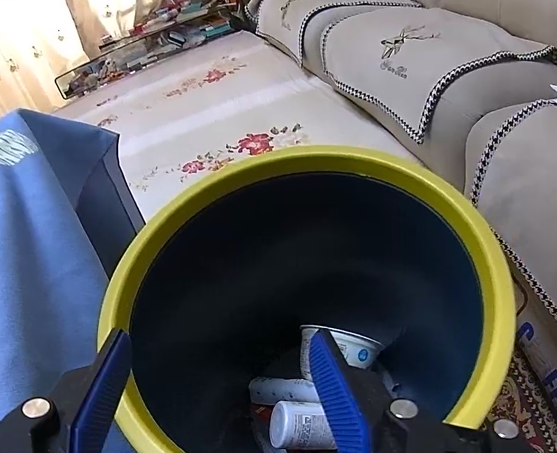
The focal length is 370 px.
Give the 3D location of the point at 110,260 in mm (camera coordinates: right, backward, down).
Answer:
(-232, -471, 46)

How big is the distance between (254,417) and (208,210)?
241 millimetres

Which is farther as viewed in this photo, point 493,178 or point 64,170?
point 493,178

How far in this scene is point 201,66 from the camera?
1.797 metres

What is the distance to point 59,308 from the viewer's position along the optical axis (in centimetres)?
20.8

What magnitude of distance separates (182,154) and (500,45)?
1059 millimetres

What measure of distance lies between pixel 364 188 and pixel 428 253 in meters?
0.064

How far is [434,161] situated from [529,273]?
367 millimetres

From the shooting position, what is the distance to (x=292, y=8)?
4.405ft

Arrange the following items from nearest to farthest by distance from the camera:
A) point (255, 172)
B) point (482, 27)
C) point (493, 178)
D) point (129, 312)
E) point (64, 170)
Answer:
point (129, 312), point (255, 172), point (64, 170), point (493, 178), point (482, 27)

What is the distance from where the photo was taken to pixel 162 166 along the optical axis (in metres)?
1.190

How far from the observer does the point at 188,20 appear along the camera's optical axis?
2064mm

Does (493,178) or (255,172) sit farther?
(493,178)

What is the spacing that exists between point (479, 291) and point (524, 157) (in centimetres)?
51.5

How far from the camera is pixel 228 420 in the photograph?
318 millimetres

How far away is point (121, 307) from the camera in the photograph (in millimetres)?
203

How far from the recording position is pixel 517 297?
67.1 cm

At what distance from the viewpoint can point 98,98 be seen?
1.910 meters

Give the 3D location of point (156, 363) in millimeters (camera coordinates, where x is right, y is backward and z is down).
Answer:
(-78, -222, 90)

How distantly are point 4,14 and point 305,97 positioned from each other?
2.262 metres

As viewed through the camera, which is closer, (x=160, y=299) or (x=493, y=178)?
(x=160, y=299)

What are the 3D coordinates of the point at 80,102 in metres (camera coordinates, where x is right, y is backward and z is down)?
(-1.199, -1.969, -0.796)

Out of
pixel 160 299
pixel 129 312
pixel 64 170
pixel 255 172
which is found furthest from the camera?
pixel 64 170
